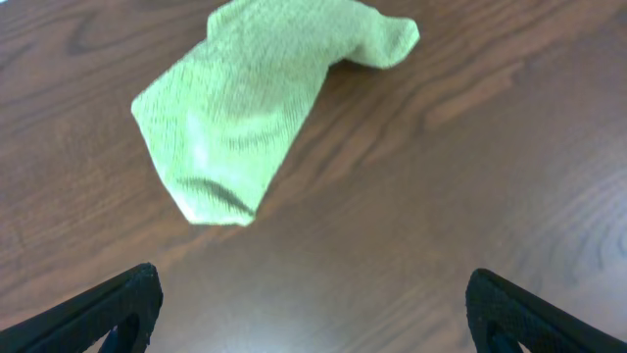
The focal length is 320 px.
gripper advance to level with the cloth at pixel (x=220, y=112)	18.3 centimetres
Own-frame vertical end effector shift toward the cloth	Up
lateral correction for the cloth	Left by 7.4 centimetres
